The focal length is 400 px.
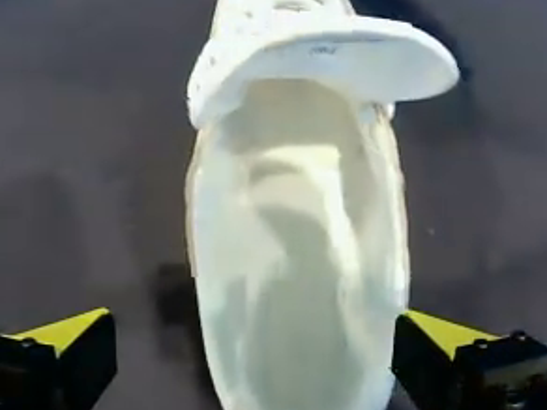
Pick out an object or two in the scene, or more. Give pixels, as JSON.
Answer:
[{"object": "tongue", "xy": [319, 53]}]

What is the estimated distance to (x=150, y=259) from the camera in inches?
9.43

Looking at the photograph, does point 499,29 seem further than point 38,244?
Yes

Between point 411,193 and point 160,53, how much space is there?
0.198 metres

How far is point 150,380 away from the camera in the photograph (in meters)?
0.228

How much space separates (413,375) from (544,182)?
0.787 feet

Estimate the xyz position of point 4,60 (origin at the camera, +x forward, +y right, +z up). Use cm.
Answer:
(25.7, -22.3, 11.4)

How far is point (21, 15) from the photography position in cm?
26.3

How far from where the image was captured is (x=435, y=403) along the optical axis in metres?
0.077

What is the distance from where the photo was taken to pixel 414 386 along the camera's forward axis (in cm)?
9.0

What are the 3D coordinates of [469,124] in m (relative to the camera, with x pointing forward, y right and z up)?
(0.256, 0.141, 0.055)

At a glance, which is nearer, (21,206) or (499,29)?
(21,206)

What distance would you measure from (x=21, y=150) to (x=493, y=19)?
0.391 meters

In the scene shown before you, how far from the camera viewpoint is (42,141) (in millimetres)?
248

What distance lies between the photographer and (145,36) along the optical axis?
26.1 cm

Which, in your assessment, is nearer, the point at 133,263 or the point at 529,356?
the point at 529,356

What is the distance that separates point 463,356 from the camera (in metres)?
0.070

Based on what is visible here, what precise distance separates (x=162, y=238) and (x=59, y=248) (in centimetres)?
7.5
